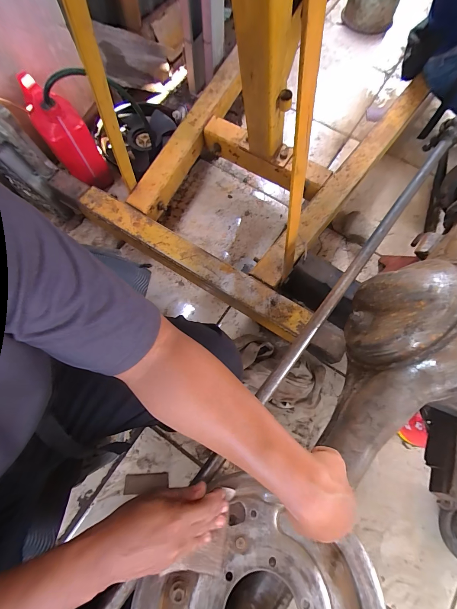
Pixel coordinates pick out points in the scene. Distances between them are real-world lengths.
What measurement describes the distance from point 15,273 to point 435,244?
69.6cm

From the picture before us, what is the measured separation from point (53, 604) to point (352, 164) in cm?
101.1

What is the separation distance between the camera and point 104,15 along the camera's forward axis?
0.935m

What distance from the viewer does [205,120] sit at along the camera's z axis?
0.805 metres

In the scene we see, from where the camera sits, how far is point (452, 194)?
0.638m

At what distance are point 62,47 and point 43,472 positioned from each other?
3.331 feet

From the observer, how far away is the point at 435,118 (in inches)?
34.57

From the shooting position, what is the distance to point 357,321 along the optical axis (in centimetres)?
49.4

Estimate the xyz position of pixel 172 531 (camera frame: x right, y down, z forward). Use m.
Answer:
(-0.060, 0.242, 0.292)

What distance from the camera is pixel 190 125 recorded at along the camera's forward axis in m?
0.808

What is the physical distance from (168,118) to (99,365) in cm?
102.0

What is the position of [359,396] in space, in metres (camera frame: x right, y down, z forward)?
(0.210, 0.147, 0.438)

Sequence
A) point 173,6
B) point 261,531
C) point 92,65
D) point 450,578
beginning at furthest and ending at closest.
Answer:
point 173,6 > point 450,578 > point 92,65 > point 261,531

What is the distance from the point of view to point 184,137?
79.8 centimetres

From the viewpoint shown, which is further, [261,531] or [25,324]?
[261,531]

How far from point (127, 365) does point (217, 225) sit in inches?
28.23

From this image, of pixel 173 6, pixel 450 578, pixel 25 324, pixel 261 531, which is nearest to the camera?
pixel 25 324

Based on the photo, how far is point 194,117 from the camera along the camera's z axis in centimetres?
80.2

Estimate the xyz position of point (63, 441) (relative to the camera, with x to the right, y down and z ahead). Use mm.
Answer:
(-211, 175, 351)

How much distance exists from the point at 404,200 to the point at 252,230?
45.2 cm

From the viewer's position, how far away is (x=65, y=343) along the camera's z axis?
218mm

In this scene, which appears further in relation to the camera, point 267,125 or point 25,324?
point 267,125

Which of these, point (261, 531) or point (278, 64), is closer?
point (261, 531)
